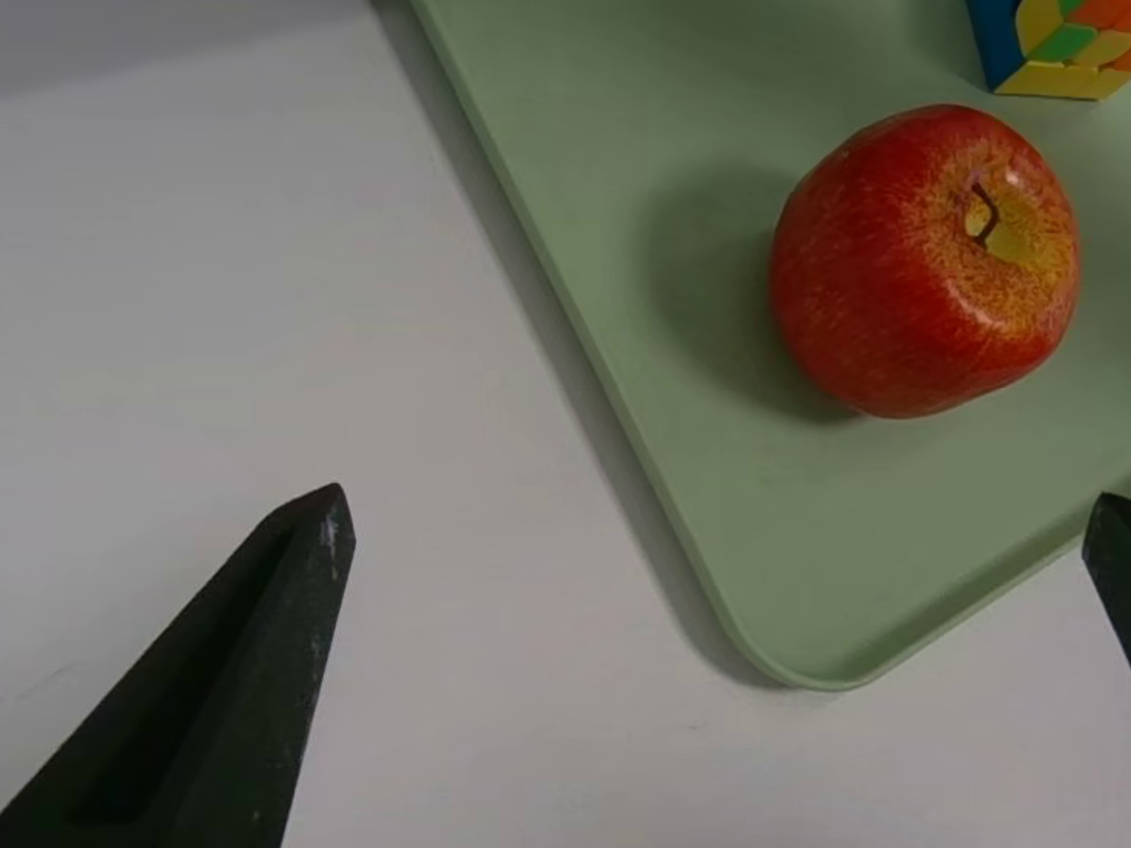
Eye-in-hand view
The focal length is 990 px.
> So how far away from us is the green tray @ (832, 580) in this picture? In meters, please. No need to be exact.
0.29
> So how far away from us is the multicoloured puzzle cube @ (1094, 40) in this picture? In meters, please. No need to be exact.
0.32
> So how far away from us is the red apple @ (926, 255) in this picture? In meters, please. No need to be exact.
0.23
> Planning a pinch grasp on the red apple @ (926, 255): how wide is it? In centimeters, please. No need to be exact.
8
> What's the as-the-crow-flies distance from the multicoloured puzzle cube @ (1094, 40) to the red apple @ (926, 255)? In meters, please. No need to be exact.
0.16
